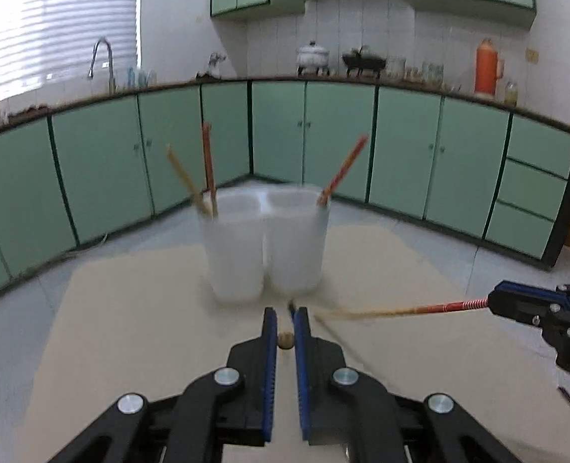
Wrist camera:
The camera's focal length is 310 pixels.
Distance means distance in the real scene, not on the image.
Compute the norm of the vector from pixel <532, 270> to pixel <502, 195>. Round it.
Approximately 0.4 metres.

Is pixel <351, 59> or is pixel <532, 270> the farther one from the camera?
I'd go with pixel <351, 59>.

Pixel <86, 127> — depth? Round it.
1.2 metres.

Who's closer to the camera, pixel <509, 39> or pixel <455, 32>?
I'd say pixel <509, 39>.

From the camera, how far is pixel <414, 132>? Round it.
Somewhere near 1.5 metres.

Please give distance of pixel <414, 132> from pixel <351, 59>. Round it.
About 0.6 metres, straight-line.

